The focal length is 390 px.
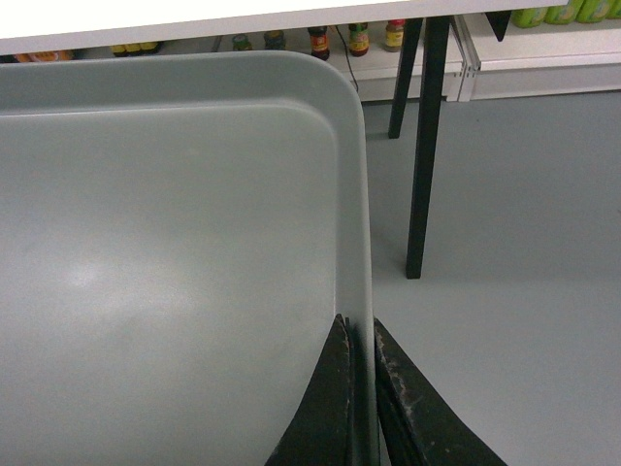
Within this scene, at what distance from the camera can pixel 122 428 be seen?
9.5 cm

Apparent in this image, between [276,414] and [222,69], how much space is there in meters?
0.113

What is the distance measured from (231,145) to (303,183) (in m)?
0.031

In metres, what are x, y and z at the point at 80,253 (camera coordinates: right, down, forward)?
(-0.072, 0.004, 0.118)

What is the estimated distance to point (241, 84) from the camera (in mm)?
140

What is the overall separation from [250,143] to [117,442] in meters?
0.097

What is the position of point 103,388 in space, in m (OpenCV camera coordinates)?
(-0.055, 0.038, 0.099)

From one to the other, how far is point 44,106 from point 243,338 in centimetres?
12.3

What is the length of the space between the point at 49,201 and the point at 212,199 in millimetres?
55

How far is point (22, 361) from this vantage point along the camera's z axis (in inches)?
4.10

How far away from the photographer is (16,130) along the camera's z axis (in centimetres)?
14.8

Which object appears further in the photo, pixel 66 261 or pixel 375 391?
pixel 66 261

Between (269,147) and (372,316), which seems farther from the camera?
(269,147)

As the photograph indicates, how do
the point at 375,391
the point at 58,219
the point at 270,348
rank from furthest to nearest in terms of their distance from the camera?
1. the point at 58,219
2. the point at 270,348
3. the point at 375,391

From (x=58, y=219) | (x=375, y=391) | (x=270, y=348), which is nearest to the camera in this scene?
(x=375, y=391)

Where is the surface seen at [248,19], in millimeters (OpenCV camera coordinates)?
(-81, -265, 465)

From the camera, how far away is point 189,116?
0.145 m

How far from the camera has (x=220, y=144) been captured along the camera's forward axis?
13.8 cm

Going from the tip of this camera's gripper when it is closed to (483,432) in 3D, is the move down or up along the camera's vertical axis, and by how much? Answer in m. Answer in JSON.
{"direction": "down", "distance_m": 0.395}

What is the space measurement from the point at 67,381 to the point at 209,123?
94 mm

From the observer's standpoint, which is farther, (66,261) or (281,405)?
(66,261)

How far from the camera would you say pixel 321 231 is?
11.8 centimetres

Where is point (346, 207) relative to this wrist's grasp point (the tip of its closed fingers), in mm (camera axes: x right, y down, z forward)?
(1, -33, 21)

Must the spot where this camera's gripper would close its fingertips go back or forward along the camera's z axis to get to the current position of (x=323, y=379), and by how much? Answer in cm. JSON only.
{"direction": "back", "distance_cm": 2.7}

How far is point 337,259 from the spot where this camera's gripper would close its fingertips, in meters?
0.021

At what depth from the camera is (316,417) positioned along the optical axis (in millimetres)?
65

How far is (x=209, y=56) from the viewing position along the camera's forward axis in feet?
0.437
